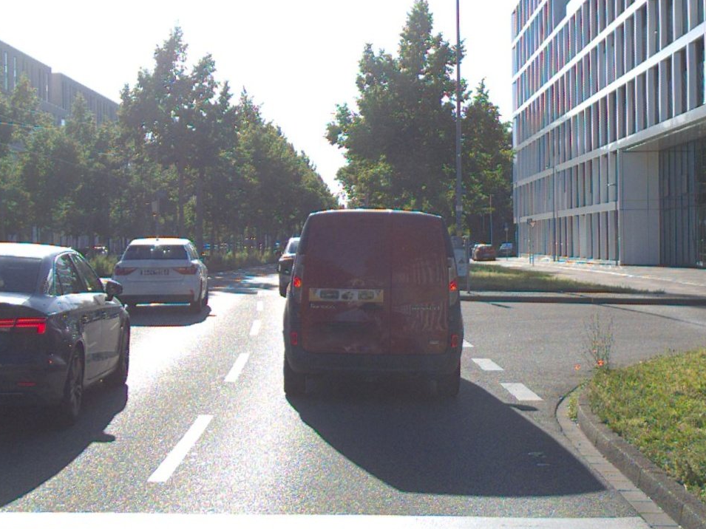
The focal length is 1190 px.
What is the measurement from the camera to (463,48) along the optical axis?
53783 mm

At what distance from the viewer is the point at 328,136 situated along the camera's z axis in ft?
182

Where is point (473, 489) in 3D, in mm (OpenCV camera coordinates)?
(741, 1316, 7342)

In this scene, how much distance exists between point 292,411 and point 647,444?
11.6ft

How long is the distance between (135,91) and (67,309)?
47413 millimetres

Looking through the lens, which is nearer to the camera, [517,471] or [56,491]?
[56,491]

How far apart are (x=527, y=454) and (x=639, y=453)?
101cm

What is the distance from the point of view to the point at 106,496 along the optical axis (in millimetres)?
7172

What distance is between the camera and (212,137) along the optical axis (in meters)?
54.3

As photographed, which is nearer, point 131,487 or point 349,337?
point 131,487

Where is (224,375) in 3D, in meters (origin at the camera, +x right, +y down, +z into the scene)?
(-1.43, 1.18, 13.42)

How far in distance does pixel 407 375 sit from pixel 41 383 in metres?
3.50

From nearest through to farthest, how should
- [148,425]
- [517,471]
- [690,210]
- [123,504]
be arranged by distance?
[123,504] < [517,471] < [148,425] < [690,210]

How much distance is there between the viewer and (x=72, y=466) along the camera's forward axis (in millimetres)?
8066

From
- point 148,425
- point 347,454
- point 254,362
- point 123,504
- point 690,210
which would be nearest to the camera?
point 123,504

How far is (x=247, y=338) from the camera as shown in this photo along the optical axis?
712 inches

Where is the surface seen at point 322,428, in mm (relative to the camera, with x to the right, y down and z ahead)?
(-239, 1263, 9686)

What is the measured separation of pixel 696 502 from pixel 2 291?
522 centimetres

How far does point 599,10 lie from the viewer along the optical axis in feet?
245

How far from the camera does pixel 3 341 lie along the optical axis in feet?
28.2

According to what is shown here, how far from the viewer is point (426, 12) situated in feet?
180

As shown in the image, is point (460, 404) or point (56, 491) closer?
point (56, 491)

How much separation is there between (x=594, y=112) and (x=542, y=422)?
6963 centimetres
